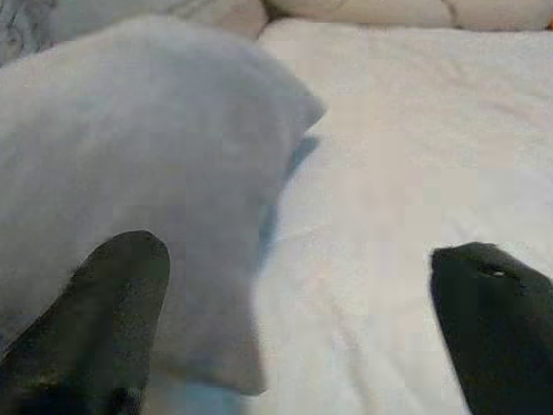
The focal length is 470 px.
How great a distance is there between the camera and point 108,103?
29.8cm

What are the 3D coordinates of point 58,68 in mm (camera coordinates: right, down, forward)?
(-150, -95, 322)

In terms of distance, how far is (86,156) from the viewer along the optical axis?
27.0cm

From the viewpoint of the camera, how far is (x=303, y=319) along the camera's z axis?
1.218 ft

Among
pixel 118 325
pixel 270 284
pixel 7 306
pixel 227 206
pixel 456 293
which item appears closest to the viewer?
pixel 118 325

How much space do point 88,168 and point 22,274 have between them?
0.227 feet

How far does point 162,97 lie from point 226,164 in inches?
2.51

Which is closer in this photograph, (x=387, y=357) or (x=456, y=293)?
(x=456, y=293)

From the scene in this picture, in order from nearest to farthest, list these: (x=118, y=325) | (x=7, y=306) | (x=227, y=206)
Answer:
(x=118, y=325) → (x=7, y=306) → (x=227, y=206)

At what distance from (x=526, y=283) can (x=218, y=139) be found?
28.0 centimetres

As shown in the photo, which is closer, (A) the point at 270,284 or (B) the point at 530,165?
(A) the point at 270,284

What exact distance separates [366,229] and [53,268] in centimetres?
30.4

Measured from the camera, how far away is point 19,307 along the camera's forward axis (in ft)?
0.848

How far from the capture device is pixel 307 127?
1.748ft

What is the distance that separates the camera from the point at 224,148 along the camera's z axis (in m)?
0.336

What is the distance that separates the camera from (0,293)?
25.6 cm

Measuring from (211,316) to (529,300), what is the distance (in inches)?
8.67

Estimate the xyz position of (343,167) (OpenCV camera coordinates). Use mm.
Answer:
(81, -48, 583)

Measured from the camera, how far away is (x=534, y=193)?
544 millimetres

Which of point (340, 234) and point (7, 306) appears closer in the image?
point (7, 306)

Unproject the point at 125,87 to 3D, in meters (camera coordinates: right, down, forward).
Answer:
(-0.102, -0.080, 0.318)

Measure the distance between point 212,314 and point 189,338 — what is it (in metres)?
0.019

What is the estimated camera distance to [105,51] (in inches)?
13.67
